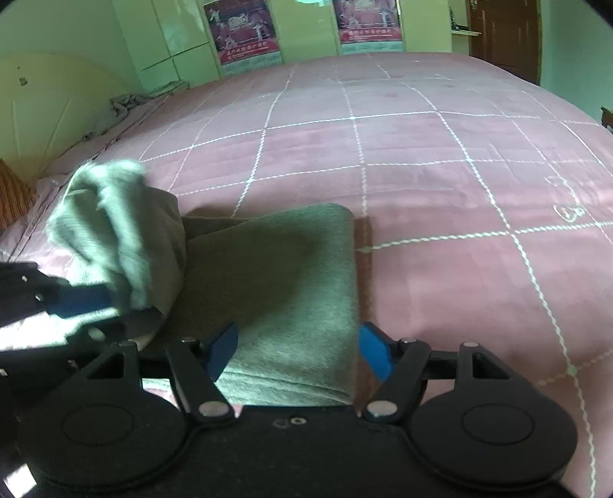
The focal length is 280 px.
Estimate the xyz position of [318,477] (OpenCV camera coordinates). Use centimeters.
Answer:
(0.3, 3.7, 3.9)

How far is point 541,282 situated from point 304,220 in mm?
225

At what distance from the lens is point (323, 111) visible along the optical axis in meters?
0.49

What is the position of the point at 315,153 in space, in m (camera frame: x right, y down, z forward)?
(0.023, -0.156, 0.391)

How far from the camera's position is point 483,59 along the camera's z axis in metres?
1.52

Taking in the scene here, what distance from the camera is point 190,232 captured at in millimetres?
294

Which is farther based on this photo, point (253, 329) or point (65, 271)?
point (65, 271)

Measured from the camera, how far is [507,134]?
343 millimetres

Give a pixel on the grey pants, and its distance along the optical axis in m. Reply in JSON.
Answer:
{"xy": [276, 291], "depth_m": 0.220}

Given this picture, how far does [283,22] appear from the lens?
1243 millimetres

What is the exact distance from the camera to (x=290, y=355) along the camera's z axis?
0.598ft

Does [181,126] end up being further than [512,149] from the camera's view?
Yes

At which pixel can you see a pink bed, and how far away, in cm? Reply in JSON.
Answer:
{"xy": [441, 184], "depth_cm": 29.4}

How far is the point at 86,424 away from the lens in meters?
0.04

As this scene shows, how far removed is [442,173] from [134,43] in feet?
6.90

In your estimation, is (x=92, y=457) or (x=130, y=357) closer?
(x=92, y=457)

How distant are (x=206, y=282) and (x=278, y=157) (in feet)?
0.80

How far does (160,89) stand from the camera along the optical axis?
146.1cm

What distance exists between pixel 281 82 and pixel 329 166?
0.62 metres
